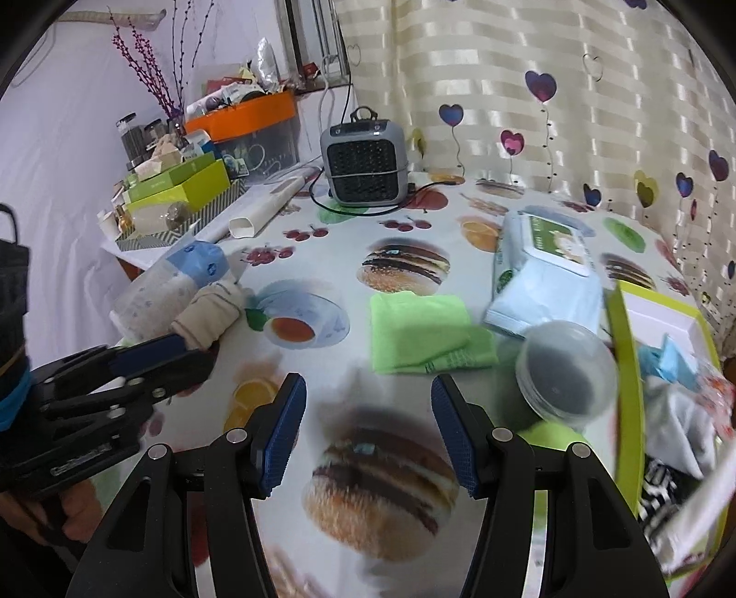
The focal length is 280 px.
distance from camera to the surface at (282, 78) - 0.512m
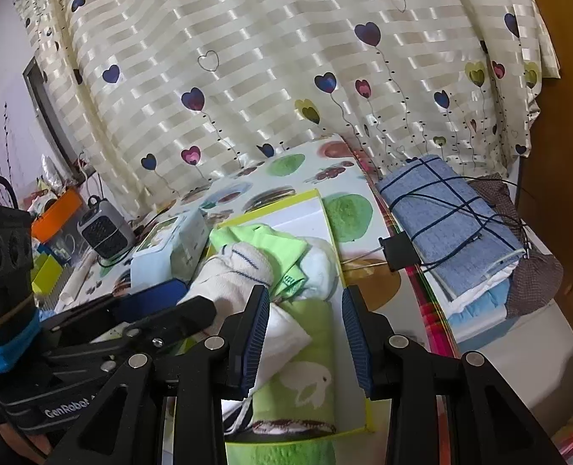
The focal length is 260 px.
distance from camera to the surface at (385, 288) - 0.221m
